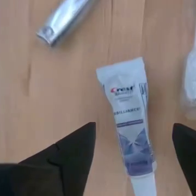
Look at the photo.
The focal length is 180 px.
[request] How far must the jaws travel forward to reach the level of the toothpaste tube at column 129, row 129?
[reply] 0.006 metres
